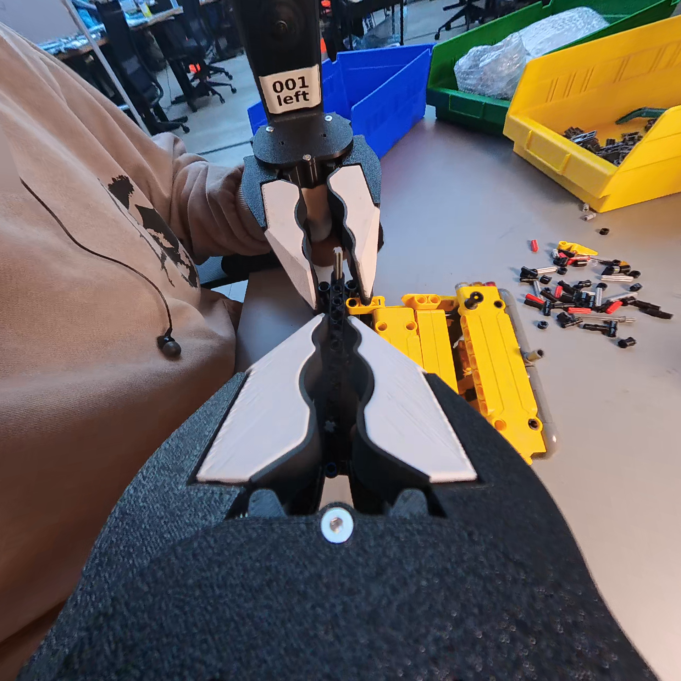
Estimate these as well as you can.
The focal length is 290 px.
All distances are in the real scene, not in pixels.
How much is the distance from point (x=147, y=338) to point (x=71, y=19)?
approx. 325.3 cm
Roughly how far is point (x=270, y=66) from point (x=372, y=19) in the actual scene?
approx. 312.1 cm
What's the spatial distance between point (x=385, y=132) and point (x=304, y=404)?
approx. 54.2 cm
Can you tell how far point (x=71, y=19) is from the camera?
approx. 194.5 cm
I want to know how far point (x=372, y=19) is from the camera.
approx. 222.6 cm
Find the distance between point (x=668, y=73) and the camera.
approx. 39.1 cm
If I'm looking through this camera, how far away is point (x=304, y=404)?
approx. 8.1 cm
